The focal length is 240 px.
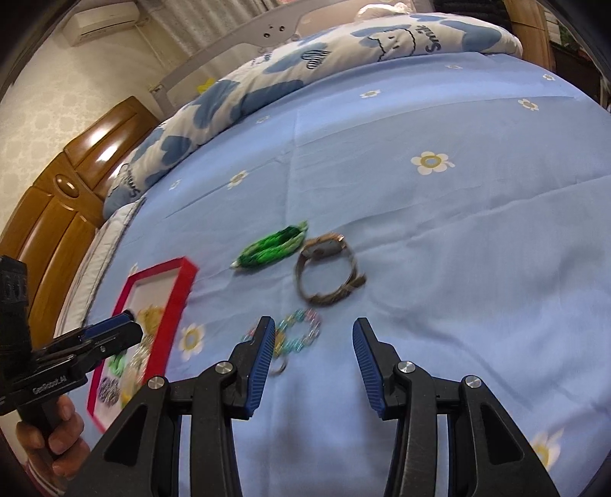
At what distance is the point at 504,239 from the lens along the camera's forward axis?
0.478 ft

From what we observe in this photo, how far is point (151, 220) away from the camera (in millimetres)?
536

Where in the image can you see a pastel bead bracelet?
[298,330]

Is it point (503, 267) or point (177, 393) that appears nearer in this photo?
point (177, 393)

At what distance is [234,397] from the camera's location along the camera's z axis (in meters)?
0.07

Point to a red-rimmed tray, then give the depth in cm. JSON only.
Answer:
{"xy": [179, 294], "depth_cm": 26.6}

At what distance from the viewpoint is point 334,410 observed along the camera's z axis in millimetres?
136

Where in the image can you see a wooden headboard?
(57,199)

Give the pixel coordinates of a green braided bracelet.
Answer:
(273,246)

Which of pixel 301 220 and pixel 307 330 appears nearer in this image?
pixel 307 330

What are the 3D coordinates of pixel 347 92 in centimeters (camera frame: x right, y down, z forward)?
(9.2, -42.2, 46.6)

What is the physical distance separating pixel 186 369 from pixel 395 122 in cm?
43.7

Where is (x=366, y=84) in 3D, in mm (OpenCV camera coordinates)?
(143, -456, 462)

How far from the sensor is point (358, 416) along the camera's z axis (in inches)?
4.99

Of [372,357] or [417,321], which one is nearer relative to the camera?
[372,357]

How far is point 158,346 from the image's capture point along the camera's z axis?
8.62 inches

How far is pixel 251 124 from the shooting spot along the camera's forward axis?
607mm

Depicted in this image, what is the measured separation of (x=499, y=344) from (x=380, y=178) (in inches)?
8.16

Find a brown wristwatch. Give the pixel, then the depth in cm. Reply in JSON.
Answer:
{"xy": [328, 269], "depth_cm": 21.1}

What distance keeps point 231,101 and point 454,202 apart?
0.77 metres

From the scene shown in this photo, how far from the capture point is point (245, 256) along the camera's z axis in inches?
9.78

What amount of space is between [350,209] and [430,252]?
3.86 inches
